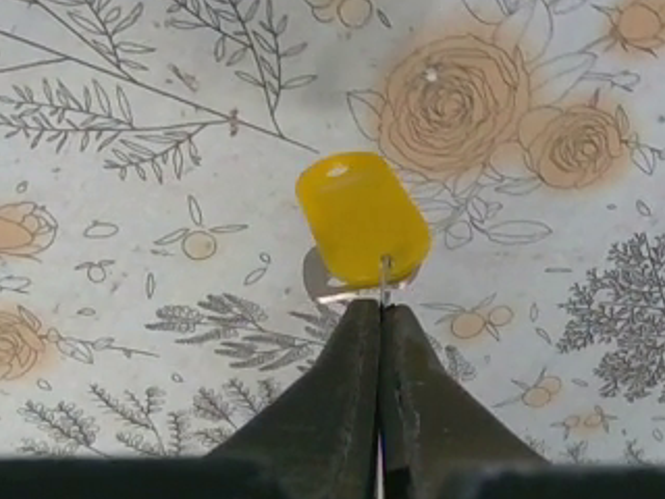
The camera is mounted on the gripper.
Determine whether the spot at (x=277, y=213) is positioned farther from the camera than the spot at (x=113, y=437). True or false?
False
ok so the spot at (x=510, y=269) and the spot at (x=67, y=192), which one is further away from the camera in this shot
The spot at (x=510, y=269)
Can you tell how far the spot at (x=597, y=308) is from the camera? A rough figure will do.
0.26 m
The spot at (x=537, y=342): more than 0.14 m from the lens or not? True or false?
True
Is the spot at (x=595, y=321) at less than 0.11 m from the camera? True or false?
False
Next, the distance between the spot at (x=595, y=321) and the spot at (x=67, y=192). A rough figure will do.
0.17 m
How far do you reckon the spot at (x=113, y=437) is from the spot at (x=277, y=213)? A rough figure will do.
0.09 m
